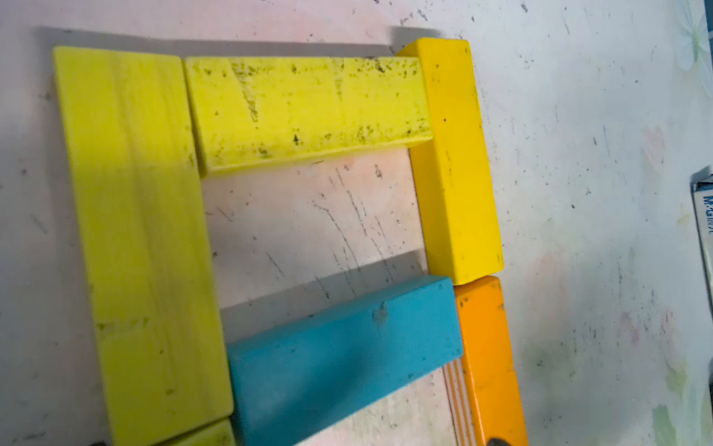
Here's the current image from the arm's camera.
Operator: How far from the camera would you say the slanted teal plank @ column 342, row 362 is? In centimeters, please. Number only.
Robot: 11.6
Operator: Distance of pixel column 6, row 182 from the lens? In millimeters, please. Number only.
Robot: 77
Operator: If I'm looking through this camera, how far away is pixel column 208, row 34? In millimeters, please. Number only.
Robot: 110
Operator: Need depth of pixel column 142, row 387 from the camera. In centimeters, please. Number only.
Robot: 8.0
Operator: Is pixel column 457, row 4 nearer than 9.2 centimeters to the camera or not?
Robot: No
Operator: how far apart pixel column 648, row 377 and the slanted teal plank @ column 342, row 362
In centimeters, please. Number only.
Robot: 26.3
